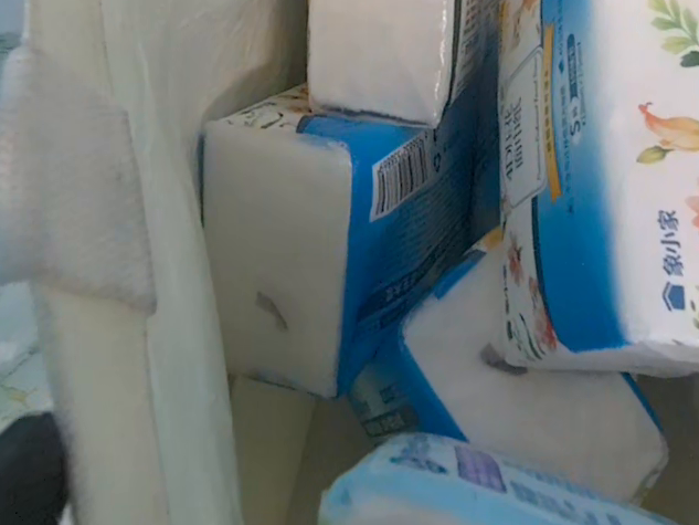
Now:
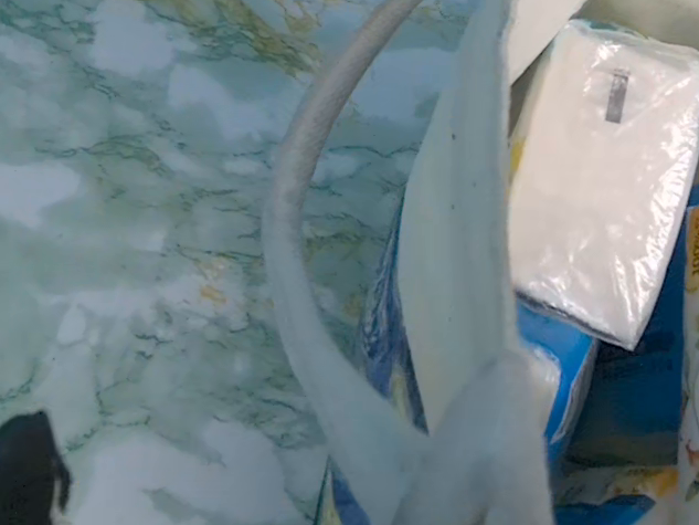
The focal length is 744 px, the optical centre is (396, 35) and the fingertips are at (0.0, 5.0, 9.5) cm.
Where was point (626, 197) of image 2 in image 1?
out of view
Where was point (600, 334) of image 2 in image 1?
[409, 122]
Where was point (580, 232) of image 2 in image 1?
[370, 40]
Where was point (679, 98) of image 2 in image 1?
out of view
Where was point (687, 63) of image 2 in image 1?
out of view
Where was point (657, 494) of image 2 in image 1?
[488, 245]
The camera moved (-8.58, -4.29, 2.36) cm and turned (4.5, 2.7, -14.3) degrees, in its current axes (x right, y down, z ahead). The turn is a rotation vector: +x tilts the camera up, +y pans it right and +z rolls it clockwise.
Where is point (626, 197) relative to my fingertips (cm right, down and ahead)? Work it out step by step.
Same point in image 1: out of view, so can't triangulate
Estimated depth ≈ 24.7 cm
Right of the camera ≈ 7.6 cm
Down from the camera ≈ 5.1 cm
From the fingertips = (right, down, depth) − fingertips = (7.6, 5.1, 24.7) − (0.0, 5.0, 9.5) = (7.6, 0.1, 15.2) cm
Would the fingertips close on that exact spot? no
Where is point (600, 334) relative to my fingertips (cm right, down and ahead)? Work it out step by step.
Same point in image 1: (409, 122)
Lens distortion: small
With the camera's turn undone = (409, 122) rotated by (-4.5, -2.7, 14.3) degrees = (345, 178)
Disparity in x = 345 − 600 = -255 px
Pixels from centre = 345 − 396 = -51 px
Depth = (focal length × move right − pixels from centre × move ahead) / disparity = (744 × (-8.58) − (-51) × 2.36) / (-255) = (-6383.52 − (-120.36)) / (-255) = -6263.16 / (-255) = 24.6 cm
Right of the camera ≈ 6.7 cm
Down from the camera ≈ 9.3 cm
From the fingertips = (right, down, depth) − fingertips = (6.7, 9.3, 24.6) − (0.0, 5.0, 9.5) = (6.7, 4.3, 15.1) cm
Would the fingertips close on that exact spot? no
